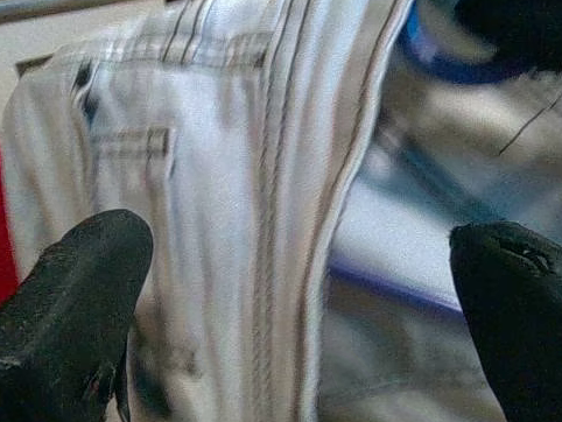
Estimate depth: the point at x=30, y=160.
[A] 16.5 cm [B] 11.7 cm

A

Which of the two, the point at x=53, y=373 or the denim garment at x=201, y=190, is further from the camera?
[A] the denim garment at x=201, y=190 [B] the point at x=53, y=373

A

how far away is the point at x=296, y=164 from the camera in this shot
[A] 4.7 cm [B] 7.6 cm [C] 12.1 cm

C

